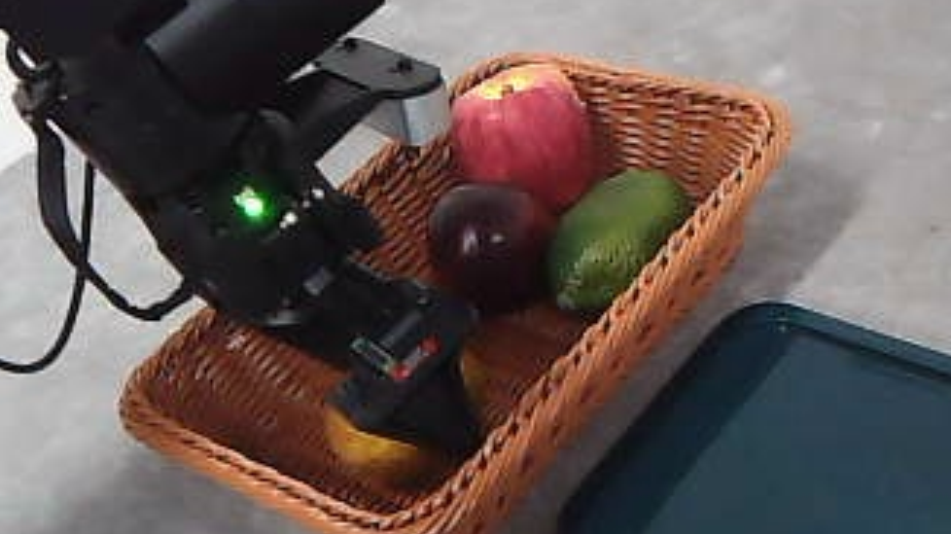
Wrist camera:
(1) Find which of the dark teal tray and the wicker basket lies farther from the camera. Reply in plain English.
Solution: It's the wicker basket.
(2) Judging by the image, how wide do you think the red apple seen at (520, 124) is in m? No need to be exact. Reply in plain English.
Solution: Approximately 0.07 meters.
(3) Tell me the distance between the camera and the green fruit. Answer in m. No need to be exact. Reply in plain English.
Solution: About 0.57 meters from the camera.
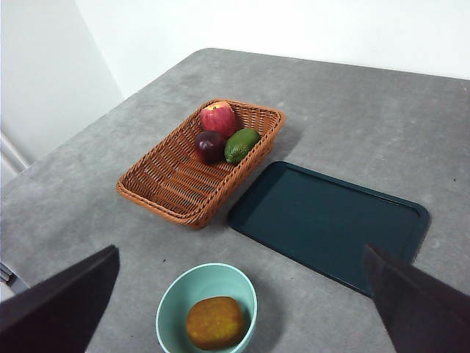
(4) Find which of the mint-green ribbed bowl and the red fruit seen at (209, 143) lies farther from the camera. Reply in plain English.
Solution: It's the red fruit.
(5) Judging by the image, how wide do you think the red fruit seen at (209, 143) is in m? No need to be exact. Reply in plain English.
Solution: Approximately 0.05 meters.
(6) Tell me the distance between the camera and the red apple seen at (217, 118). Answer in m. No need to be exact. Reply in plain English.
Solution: About 0.62 meters from the camera.
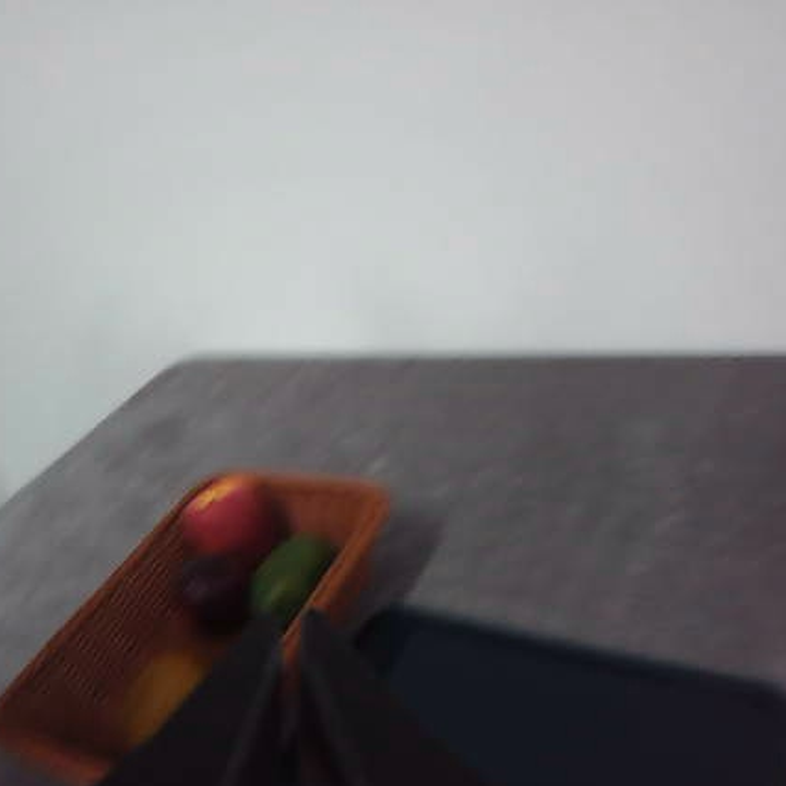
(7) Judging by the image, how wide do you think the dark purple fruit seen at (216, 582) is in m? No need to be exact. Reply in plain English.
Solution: Approximately 0.05 meters.
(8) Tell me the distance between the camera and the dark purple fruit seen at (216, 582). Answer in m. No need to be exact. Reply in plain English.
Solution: About 0.60 meters from the camera.
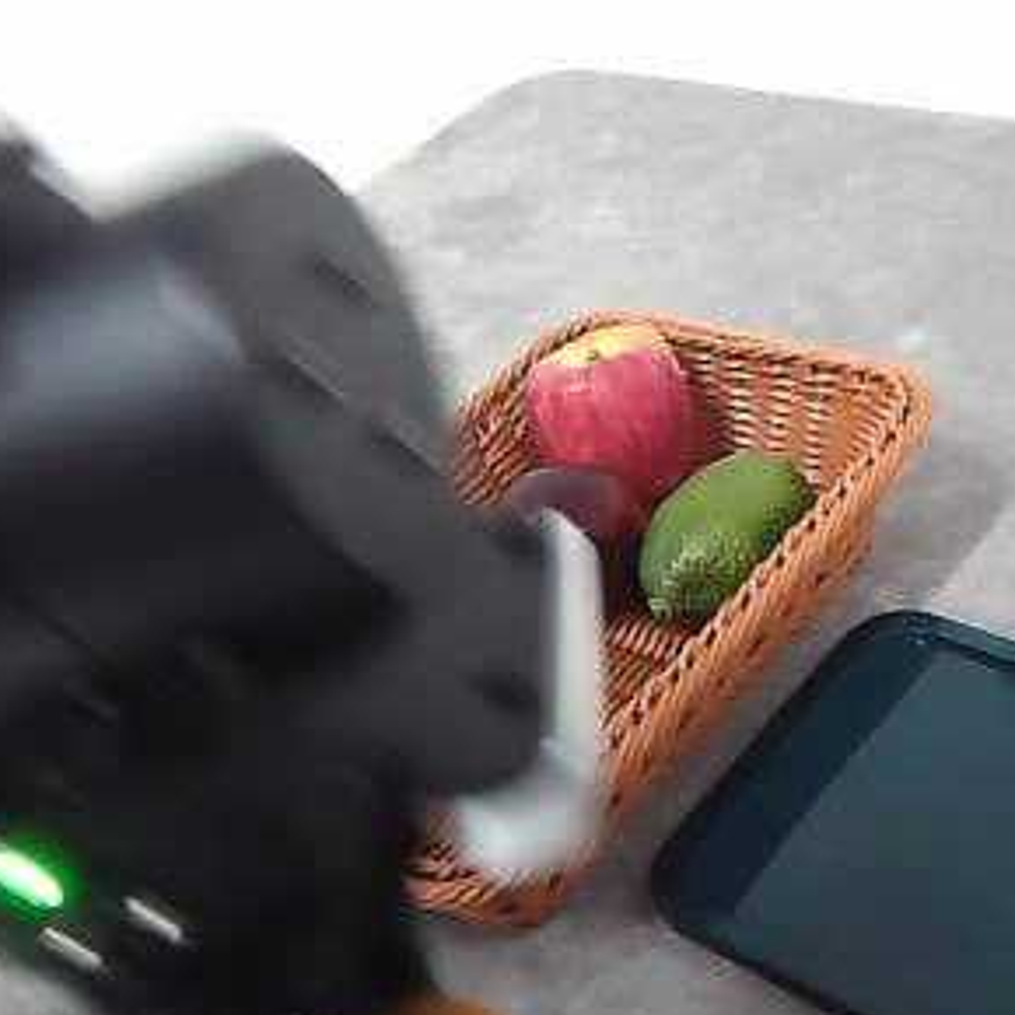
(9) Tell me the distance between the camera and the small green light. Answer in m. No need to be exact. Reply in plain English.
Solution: About 0.24 meters from the camera.
